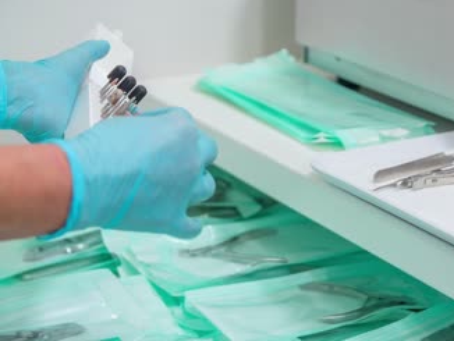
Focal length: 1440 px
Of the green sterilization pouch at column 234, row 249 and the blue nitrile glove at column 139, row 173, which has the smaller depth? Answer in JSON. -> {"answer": "blue nitrile glove"}
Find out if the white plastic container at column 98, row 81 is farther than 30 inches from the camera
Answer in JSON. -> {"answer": true}
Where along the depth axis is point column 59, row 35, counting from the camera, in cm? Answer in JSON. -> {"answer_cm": 151.2}
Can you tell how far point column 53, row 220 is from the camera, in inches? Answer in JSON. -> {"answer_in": 41.1}
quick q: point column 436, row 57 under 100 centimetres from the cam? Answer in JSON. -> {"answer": false}
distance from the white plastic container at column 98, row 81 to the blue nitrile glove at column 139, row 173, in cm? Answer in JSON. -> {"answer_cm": 20.1}
